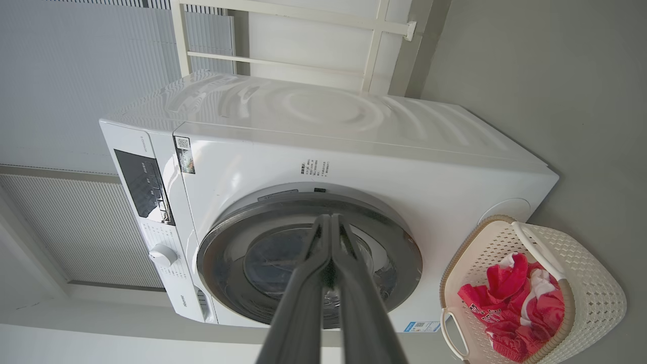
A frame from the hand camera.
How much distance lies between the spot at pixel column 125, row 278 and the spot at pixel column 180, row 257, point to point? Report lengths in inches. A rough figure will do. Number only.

77

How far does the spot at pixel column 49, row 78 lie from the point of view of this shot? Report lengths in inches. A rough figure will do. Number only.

47

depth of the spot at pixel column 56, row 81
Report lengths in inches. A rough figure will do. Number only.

47

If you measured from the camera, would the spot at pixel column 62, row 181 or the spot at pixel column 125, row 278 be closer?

spot at pixel column 62, row 181

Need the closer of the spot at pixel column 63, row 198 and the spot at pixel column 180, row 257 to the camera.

spot at pixel column 180, row 257

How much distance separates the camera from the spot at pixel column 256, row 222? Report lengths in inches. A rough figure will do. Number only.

17

